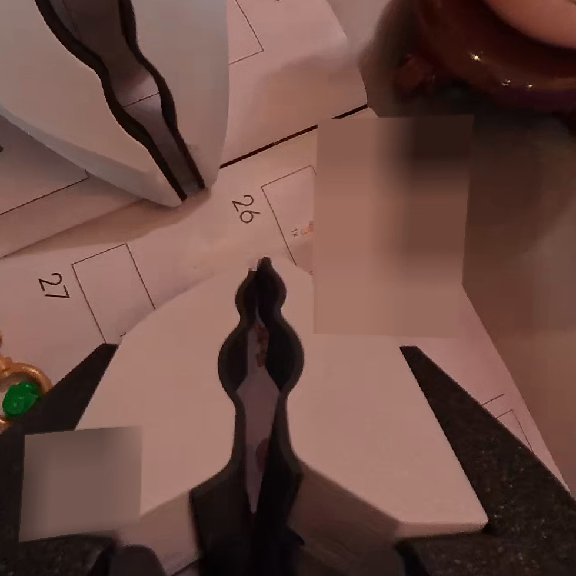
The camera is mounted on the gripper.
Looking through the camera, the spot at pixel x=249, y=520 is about 0.132 m away.
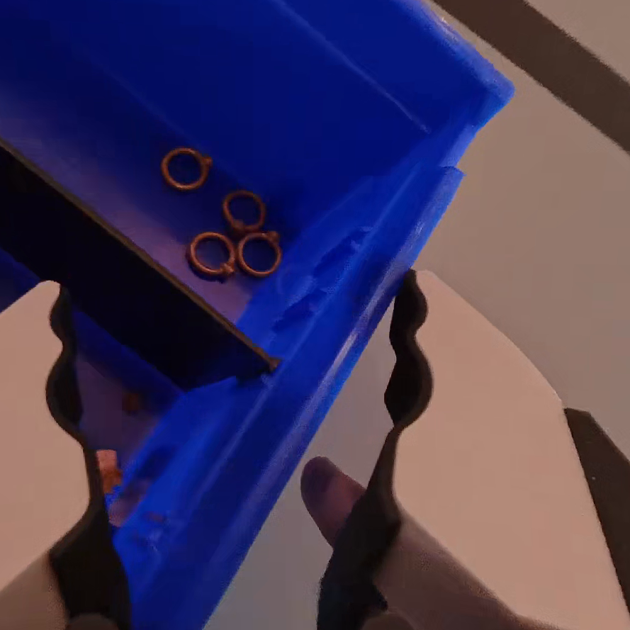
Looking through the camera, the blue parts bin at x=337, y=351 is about 0.126 m away.
